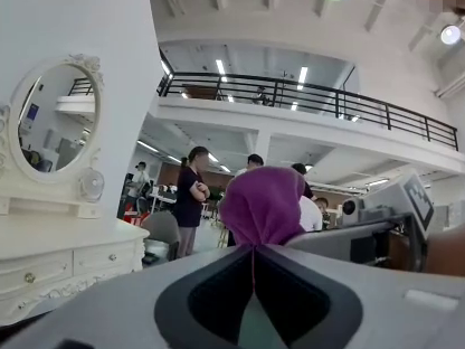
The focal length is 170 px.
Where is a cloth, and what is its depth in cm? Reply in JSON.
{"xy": [262, 206], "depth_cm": 11.6}
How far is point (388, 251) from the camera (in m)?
0.117
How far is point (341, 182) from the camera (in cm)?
446.0
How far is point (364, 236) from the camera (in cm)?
11.1
